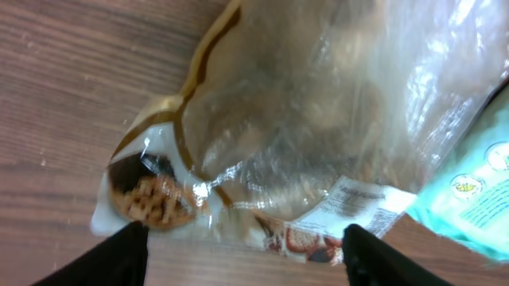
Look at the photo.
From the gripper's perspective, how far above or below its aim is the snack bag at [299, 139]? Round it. up 2 cm
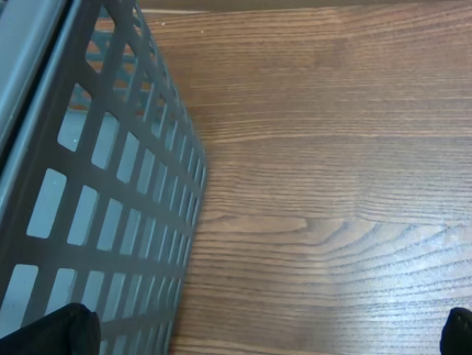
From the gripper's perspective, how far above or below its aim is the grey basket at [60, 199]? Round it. up 1 cm
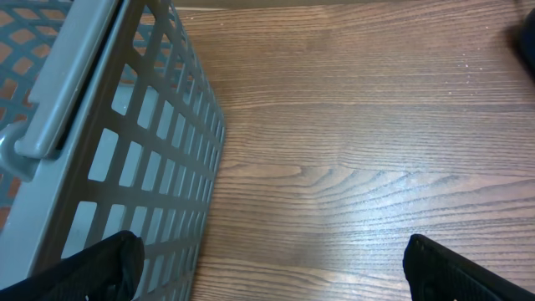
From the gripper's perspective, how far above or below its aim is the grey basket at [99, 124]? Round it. up 3 cm
